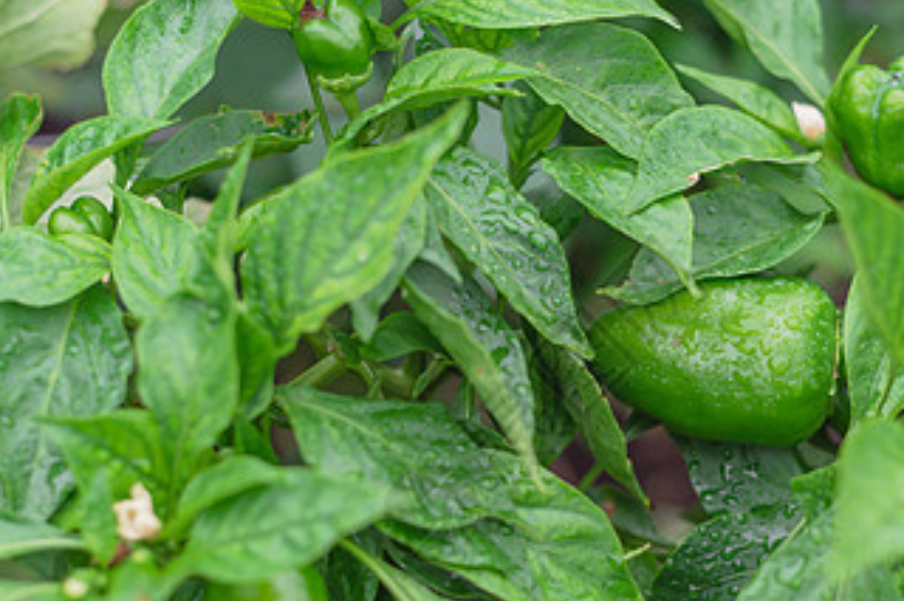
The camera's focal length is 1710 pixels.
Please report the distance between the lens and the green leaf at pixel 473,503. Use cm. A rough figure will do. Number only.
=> 54
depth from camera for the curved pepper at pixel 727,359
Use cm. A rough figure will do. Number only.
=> 60
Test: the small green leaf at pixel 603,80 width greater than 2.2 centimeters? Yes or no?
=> Yes.
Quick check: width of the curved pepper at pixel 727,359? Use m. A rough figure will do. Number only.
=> 0.06
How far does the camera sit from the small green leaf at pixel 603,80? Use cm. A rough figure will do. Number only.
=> 62
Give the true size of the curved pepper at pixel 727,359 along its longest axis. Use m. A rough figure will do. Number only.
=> 0.08
